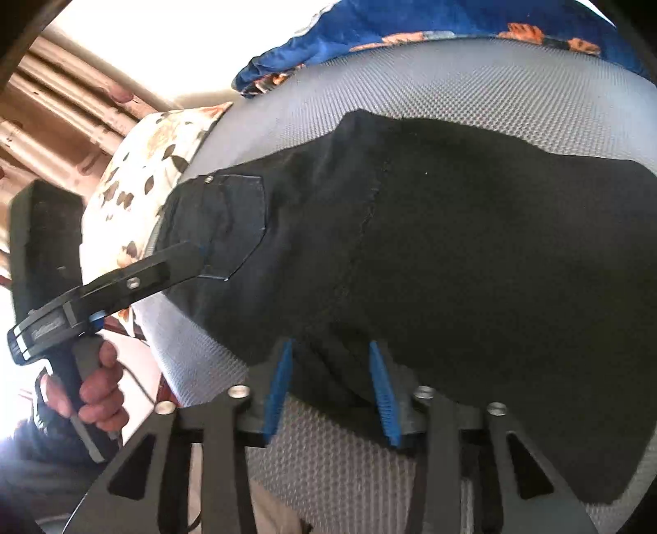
Taking depth into account, what's the distance between the floral pillow at (144, 173) and the spot at pixel (450, 84)?
approx 70.3 cm
Taking depth into account, what's the distance between the spot at pixel (204, 103) and the spot at pixel (272, 192)?
approx 81.2 cm
Taking depth into account, what's the distance between the spot at pixel (189, 227) and the spot at pixel (227, 399)?
approx 28.7 cm
Taking depth into account, what's the distance between the spot at pixel (337, 112) and the spot at pixel (286, 157)?
approx 9.4 cm
the floral pillow at (144, 173) or the spot at pixel (286, 157) nearer to camera
The spot at pixel (286, 157), I think.
What's the depth of the spot at pixel (272, 192) in this frame?
Close to 24.0 cm.
Check whether the distance from the camera to the spot at pixel (227, 399) is below 4 cm.
no
